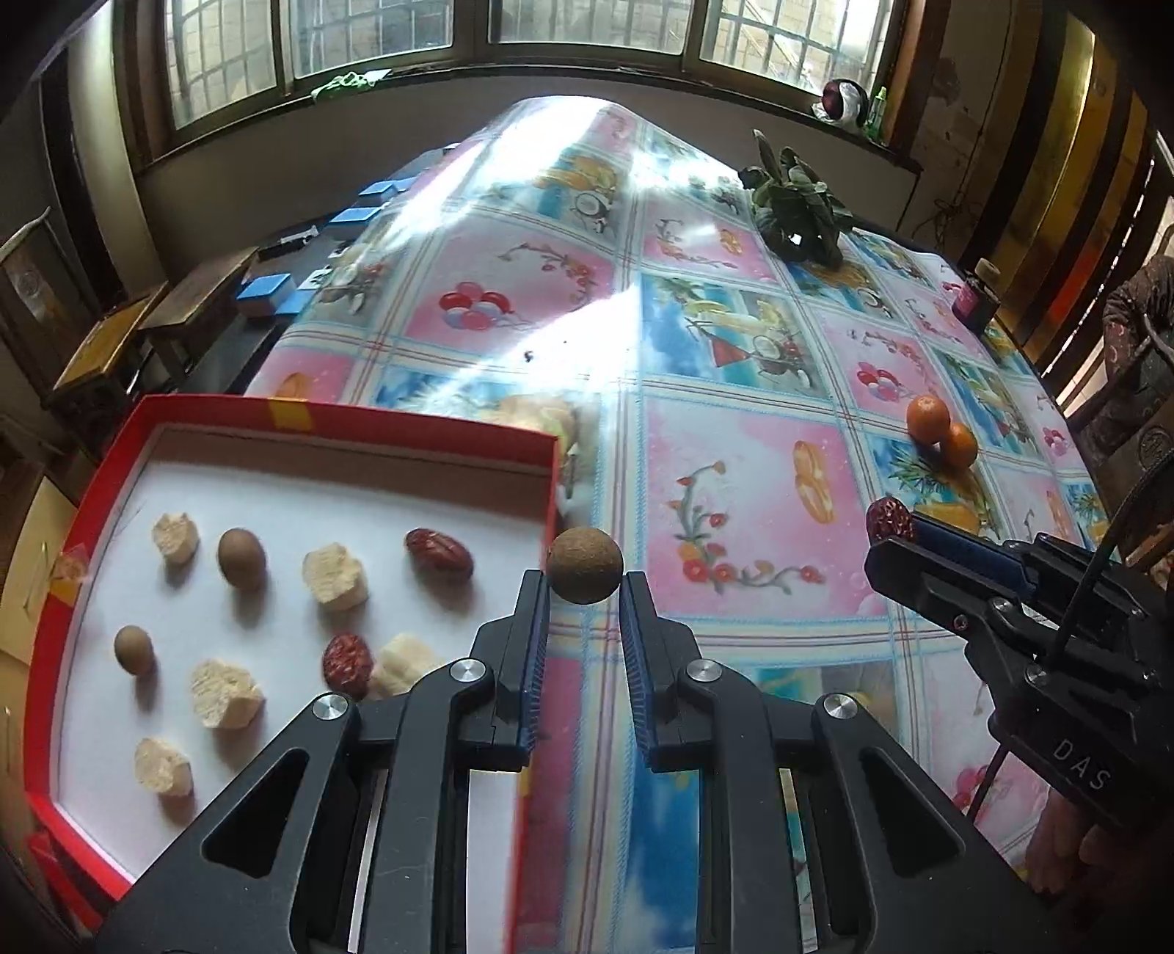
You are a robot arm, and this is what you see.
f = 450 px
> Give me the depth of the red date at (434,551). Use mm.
I'd estimate 166 mm.
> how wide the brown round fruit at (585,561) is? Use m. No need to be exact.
Looks like 0.02 m.
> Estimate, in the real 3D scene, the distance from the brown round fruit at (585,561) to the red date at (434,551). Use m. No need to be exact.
Around 0.07 m, point to point.
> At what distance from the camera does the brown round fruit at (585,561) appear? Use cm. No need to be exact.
About 12 cm from the camera.
